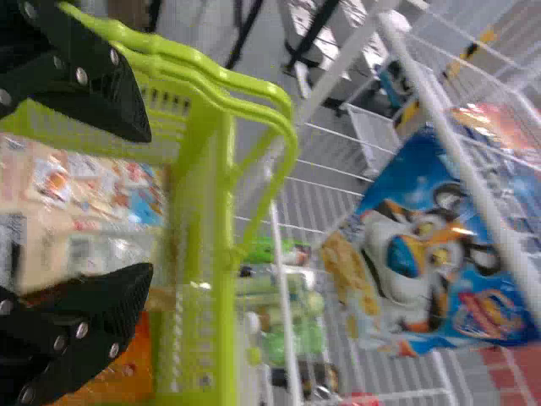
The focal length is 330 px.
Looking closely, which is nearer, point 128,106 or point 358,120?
point 128,106

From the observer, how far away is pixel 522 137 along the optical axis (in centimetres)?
39.6

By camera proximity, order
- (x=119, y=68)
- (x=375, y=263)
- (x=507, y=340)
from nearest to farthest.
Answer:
(x=119, y=68)
(x=507, y=340)
(x=375, y=263)

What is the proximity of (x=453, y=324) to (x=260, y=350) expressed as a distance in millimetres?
383

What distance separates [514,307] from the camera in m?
0.321

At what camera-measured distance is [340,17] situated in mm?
3209

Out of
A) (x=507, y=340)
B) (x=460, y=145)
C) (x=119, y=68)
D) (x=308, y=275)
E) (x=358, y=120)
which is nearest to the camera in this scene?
(x=119, y=68)

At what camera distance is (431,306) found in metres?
0.366

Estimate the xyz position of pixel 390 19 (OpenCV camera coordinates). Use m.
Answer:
(0.123, -0.192, 0.349)

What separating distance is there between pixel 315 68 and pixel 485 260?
2.247 metres

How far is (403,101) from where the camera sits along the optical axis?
7.548 feet

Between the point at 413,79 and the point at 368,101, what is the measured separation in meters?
2.343

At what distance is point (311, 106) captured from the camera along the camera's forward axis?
0.452 metres

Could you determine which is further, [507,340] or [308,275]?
[308,275]

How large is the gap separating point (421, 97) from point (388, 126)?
208.1cm

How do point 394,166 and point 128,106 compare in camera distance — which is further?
point 394,166

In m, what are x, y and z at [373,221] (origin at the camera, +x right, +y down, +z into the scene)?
(0.129, 0.026, 0.436)

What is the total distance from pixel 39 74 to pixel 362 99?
254.3 centimetres

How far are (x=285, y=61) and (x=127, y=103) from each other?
7.443 feet

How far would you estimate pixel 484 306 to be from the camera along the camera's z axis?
335 millimetres

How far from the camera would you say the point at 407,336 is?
0.387 m

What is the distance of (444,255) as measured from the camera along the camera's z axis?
36.8cm

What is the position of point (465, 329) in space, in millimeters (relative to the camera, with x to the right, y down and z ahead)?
(199, 134, 344)
